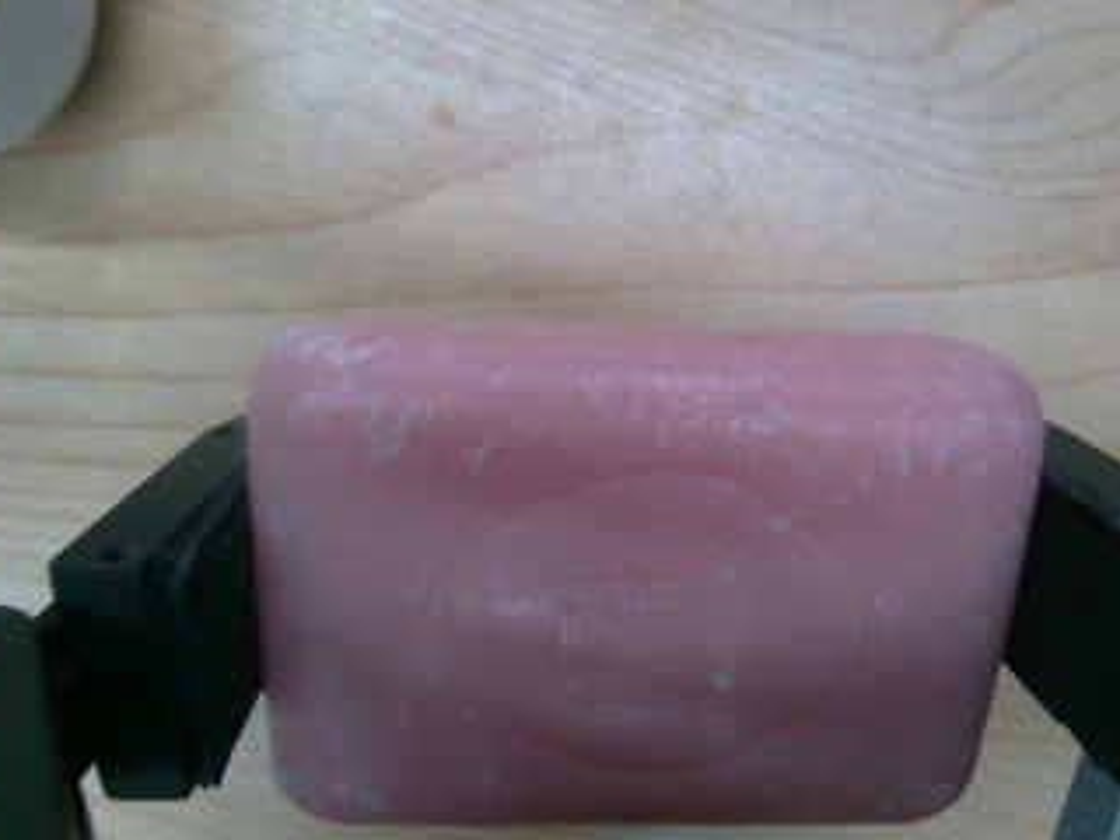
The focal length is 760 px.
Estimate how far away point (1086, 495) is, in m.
0.069
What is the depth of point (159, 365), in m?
0.113
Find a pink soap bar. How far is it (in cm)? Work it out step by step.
Pixel: (638, 544)
Edge pixels: (260, 572), (1016, 572)
Size in the image = 1016 - 260 = 756 px
Physical size ~ 7.1 cm
Distance = focal length * physical size / size in the image = 760 * 7.1 / 756 = 7.1 cm
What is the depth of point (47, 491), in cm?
11.6
